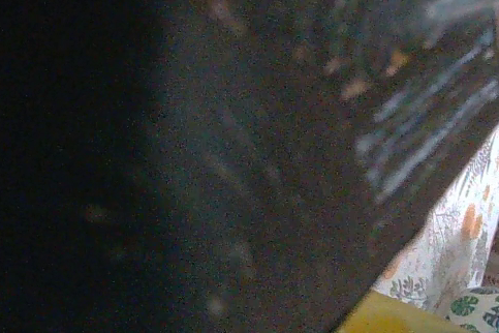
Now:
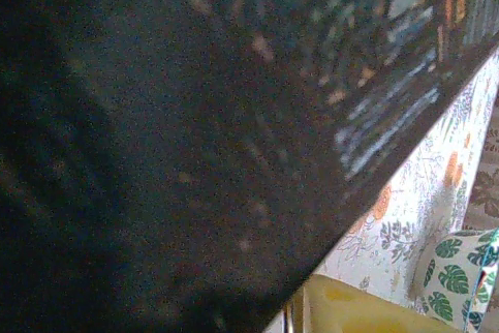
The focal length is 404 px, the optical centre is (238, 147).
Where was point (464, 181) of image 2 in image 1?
[484, 232]
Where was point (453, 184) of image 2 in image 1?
[471, 237]
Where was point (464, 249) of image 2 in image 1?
[480, 308]
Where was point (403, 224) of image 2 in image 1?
[415, 281]
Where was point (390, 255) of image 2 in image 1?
hidden
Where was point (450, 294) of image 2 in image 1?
out of view
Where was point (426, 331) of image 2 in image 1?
on the gripper
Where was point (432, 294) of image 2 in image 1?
out of view
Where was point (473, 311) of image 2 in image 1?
out of view
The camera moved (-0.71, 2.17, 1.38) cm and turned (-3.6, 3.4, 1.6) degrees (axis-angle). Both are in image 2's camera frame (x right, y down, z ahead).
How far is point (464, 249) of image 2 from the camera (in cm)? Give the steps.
In image 1: (480, 308)
Lens distortion: small
Corrected for the turn = (480, 308) rotated by (3.6, -3.4, -1.6) degrees = (448, 269)
Disparity in y = 269 − 249 = 20 px
Pixels from centre = 269 − 147 = 122 px
Depth = (focal length × move down − pixels from centre × move ahead) / disparity = (404 × 2.17 − 122 × 1.38) / 20 = (876.68 − 168.36) / 20 = 708.32 / 20 = 35.4 cm
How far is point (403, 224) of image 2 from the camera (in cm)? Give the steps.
In image 1: (415, 281)
Lens distortion: small
Corrected for the turn = (415, 281) rotated by (3.6, -3.4, -1.6) degrees = (387, 246)
Disparity in y = 246 − 224 = 22 px
Pixels from centre = 246 − 147 = 99 px
Depth = (focal length × move down − pixels from centre × move ahead) / disparity = (404 × 2.17 − 99 × 1.38) / 22 = (876.68 − 136.62) / 22 = 740.06 / 22 = 33.6 cm
